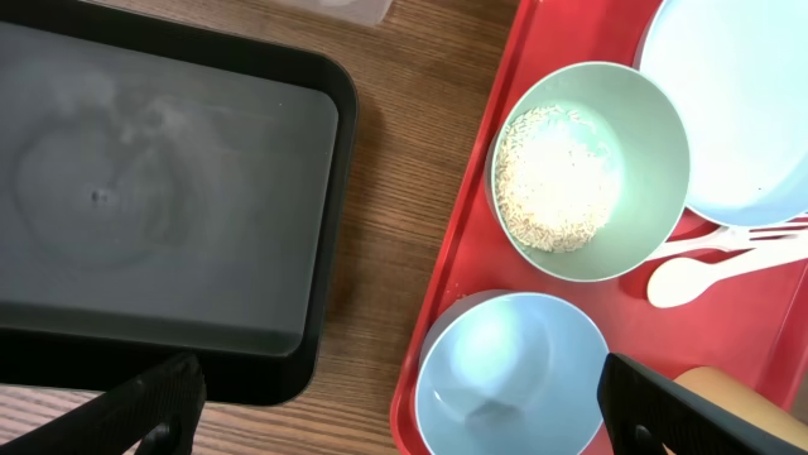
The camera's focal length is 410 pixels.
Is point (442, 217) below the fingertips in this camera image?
no
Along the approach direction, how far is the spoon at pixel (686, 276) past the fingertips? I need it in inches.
6.7 in
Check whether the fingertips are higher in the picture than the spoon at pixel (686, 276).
no
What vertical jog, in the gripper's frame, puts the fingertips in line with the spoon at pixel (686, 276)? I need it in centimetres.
8.3 cm down
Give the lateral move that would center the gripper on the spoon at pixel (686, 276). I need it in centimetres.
19.8 cm to the right
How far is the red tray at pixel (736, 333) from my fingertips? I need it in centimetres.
33.5 cm
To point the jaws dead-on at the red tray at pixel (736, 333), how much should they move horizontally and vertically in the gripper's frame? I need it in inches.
10.0 in to the right and 5.3 in down
